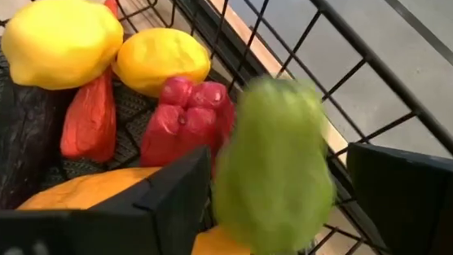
Suppose the cucumber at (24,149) is pushed on its left side, camera view. Does it slide toward the green fruit at (274,189)?
Answer:
yes
If a vertical line through the gripper splits the frame and I delete the piece lacking the lemon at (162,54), is it the left or right piece that gets deleted?
Answer:
right
If a divider were set up midway between the green fruit at (274,189) and the lemon, which compartment would the green fruit at (274,189) end up in, from the camera's view: left or right?
Answer:
right
If both were identical tools, which would look larger to this wrist camera, the green fruit at (274,189) or the red pepper at (88,141)?
Answer:
the green fruit
In the camera image, with column numbers increasing rightward, does the red pepper at (88,141) have a smaller or larger column number than the gripper?
Answer:
smaller
